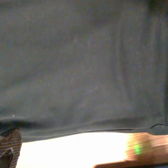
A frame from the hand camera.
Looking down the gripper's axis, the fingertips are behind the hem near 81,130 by 135 millimeters.
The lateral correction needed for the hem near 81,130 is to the left.
